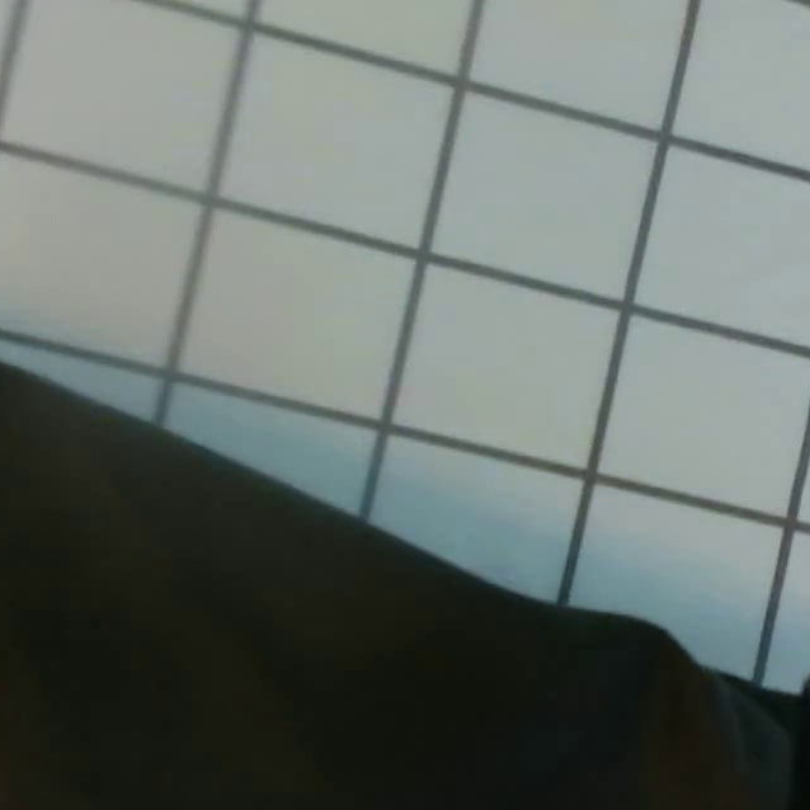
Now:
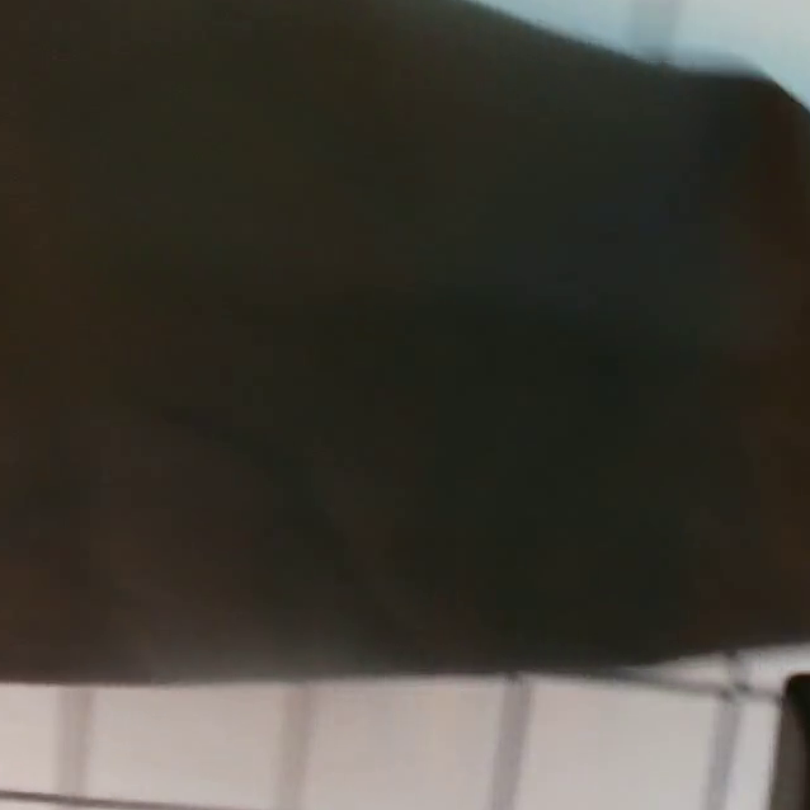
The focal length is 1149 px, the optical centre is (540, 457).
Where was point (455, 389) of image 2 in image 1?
out of view
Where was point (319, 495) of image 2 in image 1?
out of view
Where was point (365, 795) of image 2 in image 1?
out of view
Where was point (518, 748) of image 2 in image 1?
out of view
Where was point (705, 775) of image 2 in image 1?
out of view
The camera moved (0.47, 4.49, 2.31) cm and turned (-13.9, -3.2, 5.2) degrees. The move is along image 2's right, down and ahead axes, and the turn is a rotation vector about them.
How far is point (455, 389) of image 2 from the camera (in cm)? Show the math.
In image 1: out of view, so can't triangulate
Depth by eye ≈ 21.9 cm
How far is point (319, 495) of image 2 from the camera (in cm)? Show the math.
In image 1: out of view, so can't triangulate
Depth by eye ≈ 22.3 cm
